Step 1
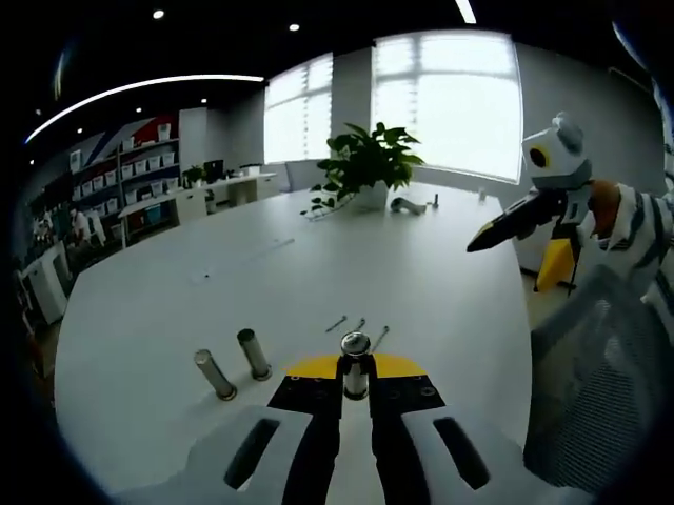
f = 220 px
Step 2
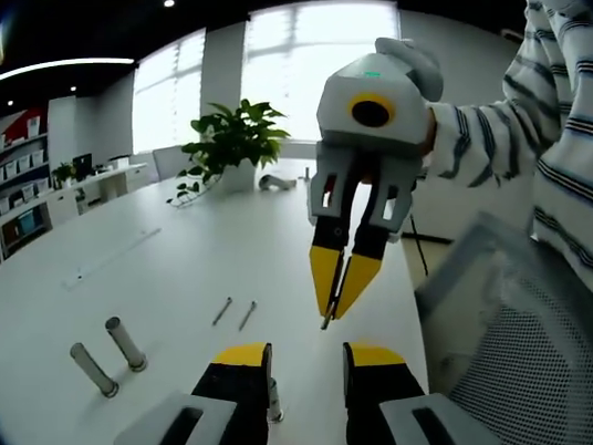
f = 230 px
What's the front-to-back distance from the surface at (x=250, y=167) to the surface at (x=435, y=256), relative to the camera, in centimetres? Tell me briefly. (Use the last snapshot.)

Approximately 106.2 cm.

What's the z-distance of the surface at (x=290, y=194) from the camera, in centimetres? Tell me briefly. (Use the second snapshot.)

Roughly 84.2 cm from the viewpoint.

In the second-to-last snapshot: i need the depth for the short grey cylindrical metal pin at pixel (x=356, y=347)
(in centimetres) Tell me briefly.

10.3 cm.

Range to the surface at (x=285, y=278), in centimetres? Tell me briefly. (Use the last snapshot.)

Looks like 35.2 cm.

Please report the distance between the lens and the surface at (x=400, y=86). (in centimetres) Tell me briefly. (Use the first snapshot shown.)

Roughly 200.4 cm from the viewpoint.

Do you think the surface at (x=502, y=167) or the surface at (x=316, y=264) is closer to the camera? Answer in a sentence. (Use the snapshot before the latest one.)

The closer one is the surface at (x=316, y=264).

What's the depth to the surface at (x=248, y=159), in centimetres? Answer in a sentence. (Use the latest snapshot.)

It's 87.2 cm away.

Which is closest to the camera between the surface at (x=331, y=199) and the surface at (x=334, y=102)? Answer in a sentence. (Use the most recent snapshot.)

The surface at (x=334, y=102) is closer.

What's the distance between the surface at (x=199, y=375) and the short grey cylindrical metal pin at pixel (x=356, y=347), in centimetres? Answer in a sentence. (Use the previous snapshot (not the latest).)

That's roughly 23.1 cm.

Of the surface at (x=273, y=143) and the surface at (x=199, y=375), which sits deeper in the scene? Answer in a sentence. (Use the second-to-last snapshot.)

The surface at (x=273, y=143) is more distant.

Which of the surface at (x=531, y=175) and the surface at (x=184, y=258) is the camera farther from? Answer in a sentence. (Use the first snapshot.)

The surface at (x=184, y=258), it's more distant.

